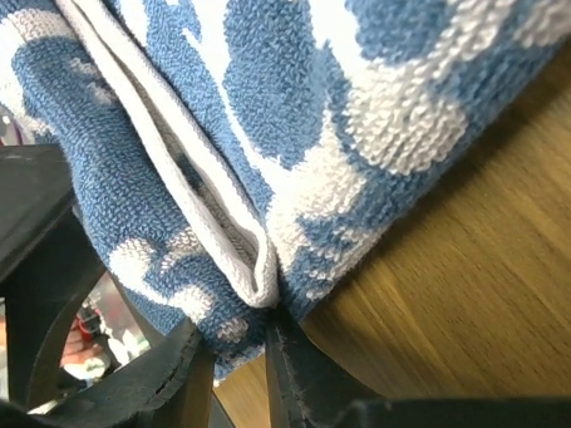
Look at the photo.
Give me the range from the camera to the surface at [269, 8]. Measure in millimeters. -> 81mm.
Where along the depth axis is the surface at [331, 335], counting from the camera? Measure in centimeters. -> 13.9cm.
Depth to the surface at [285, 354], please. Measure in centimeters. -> 10.0cm.
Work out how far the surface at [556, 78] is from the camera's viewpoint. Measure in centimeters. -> 6.6cm.
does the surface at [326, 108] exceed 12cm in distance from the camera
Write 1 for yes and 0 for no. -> 0
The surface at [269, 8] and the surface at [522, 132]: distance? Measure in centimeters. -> 4.3cm.
